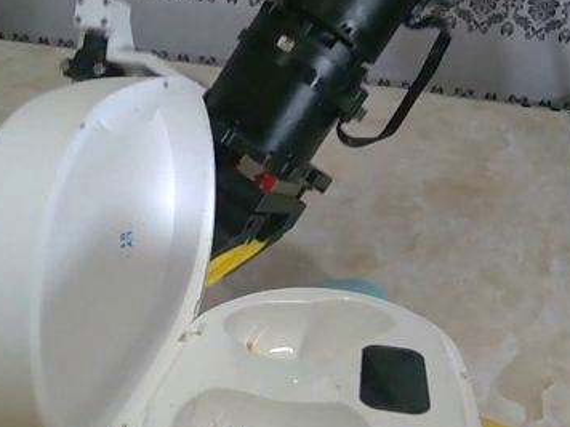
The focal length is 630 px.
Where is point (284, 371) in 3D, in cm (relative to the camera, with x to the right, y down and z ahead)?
(0.0, 2.0, 7.9)

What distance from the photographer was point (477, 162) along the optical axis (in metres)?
0.514

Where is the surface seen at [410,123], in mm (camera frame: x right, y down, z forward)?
(113, -80, 567)

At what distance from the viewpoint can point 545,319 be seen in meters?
0.370

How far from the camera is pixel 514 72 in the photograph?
674 mm

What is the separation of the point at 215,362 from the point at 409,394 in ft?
0.081

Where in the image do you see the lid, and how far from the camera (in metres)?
[84,266], 0.066 metres

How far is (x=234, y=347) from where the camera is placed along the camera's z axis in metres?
0.084

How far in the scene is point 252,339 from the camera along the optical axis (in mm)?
92

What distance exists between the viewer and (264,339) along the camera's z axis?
9.3cm

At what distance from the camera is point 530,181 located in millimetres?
494

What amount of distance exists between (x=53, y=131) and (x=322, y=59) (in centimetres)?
21.7

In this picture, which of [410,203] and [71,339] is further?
[410,203]

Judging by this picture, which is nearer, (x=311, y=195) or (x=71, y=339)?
(x=71, y=339)

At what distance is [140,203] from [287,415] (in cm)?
3.3

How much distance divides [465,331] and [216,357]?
30.3 centimetres

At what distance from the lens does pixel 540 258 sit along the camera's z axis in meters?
0.416

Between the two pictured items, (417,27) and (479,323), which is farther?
(479,323)
